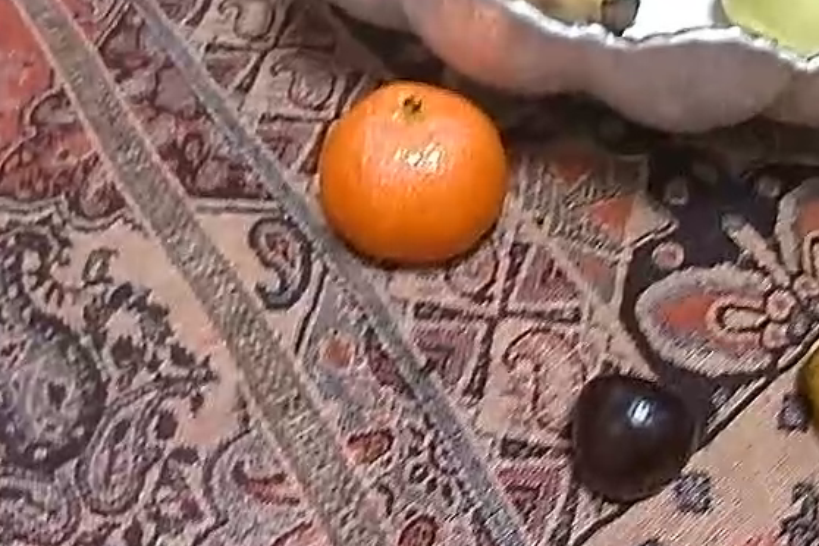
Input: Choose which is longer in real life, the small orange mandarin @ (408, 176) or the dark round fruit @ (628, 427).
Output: The small orange mandarin.
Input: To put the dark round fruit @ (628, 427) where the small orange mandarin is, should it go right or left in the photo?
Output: Left.
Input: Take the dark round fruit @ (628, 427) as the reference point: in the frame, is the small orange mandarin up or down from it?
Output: Up.
